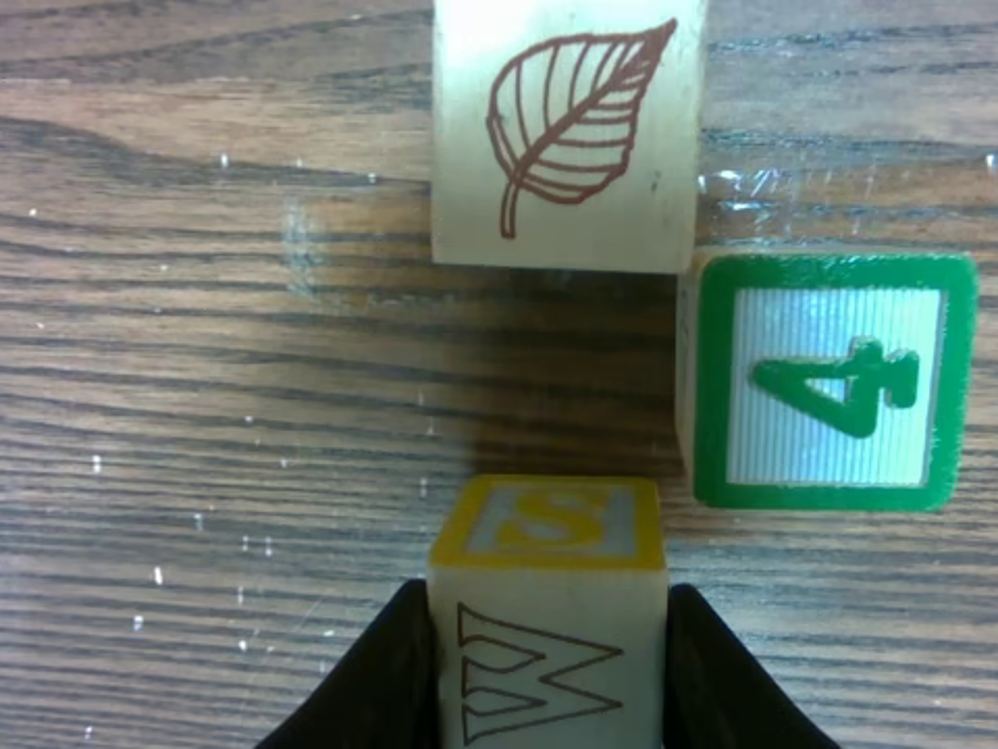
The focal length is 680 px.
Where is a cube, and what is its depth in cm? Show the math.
Position in the image: (545, 558)
Edges: (431, 612), (666, 612)
Size in the image = 666 - 431 = 235 px
Physical size ≈ 2.8 cm
Distance from the camera = focal length × physical size / size in the image = 680 × 2.8 / 235 = 8.1 cm
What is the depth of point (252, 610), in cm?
12.1
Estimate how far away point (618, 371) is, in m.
0.107
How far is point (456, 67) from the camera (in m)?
0.072
